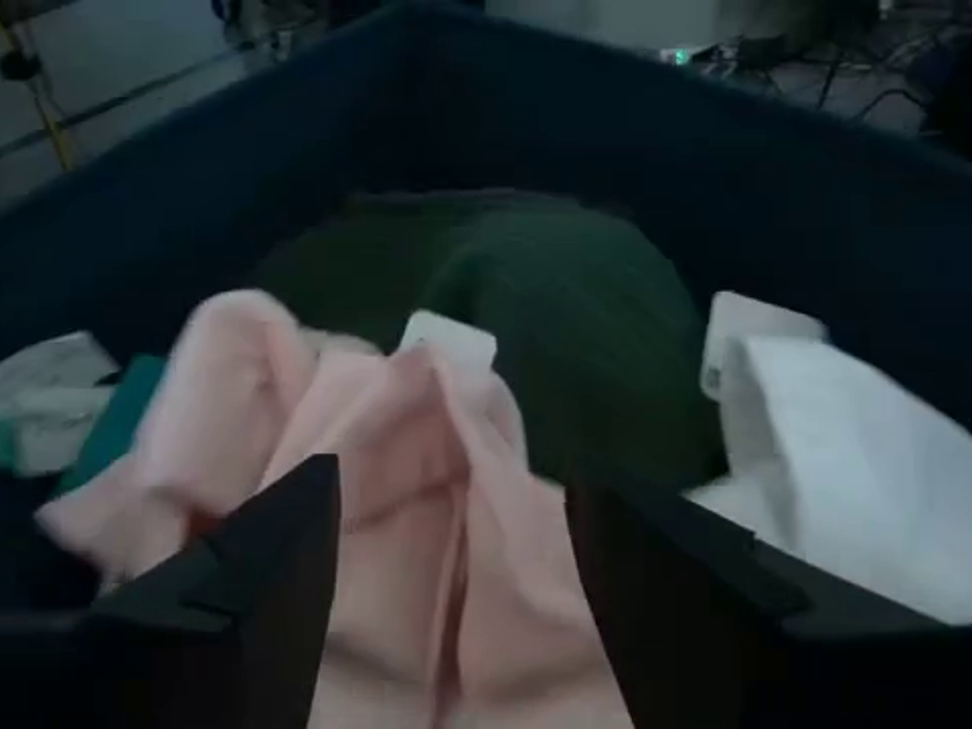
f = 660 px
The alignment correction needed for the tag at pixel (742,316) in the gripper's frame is 0.093 m right and 0.002 m up.
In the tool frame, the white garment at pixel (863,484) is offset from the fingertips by 0.096 m right, 0.020 m down and 0.033 m forward.
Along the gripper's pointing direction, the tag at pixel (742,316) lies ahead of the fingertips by 0.090 m.
